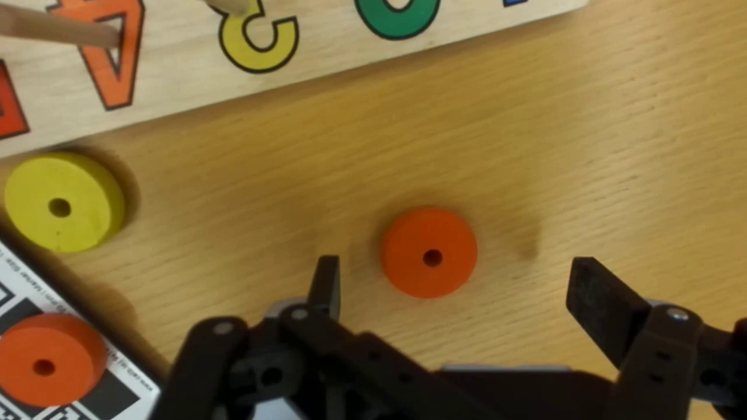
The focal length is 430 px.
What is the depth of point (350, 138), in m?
0.158
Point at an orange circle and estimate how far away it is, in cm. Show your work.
Position in the image: (408, 247)
Edges: (379, 252), (477, 252)
Apparent span = 477 - 379 = 98 px
Real span ~ 3.7 cm
Distance from the camera = focal length * real span / apparent span = 430 * 3.7 / 98 = 16.2 cm
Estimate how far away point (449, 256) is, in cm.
16.2
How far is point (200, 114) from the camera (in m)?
0.152
